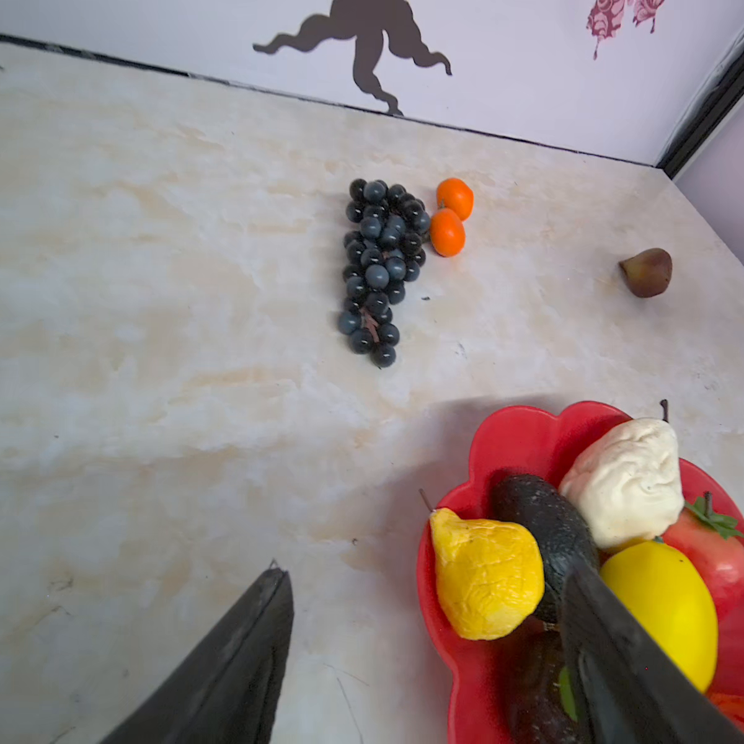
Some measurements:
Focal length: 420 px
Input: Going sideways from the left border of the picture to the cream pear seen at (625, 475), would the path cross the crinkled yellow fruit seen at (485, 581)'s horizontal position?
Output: yes
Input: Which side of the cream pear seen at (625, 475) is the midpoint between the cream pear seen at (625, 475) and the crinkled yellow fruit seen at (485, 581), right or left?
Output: left
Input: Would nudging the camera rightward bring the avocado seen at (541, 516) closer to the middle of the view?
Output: yes
